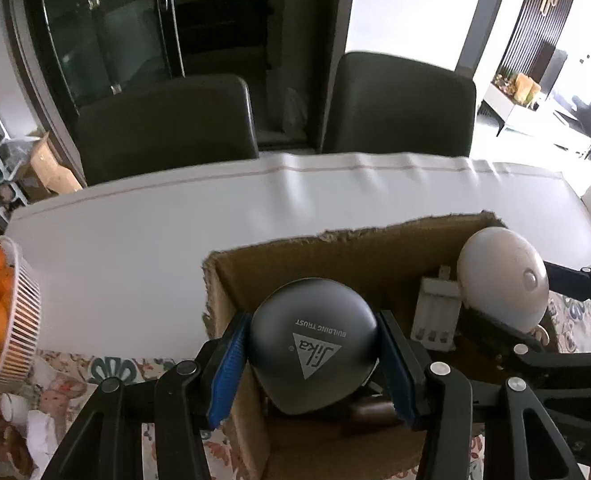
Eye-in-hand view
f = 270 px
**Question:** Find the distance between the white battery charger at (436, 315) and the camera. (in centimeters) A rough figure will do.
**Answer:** 25 centimeters

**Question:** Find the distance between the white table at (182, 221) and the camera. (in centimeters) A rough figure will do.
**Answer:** 36 centimeters

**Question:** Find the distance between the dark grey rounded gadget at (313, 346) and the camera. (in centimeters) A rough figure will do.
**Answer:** 10 centimeters

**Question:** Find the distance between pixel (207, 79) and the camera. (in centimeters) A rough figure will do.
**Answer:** 38 centimeters

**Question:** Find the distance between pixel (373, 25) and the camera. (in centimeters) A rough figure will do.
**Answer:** 85 centimeters

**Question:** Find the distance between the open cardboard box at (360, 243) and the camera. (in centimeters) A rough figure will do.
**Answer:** 18 centimeters

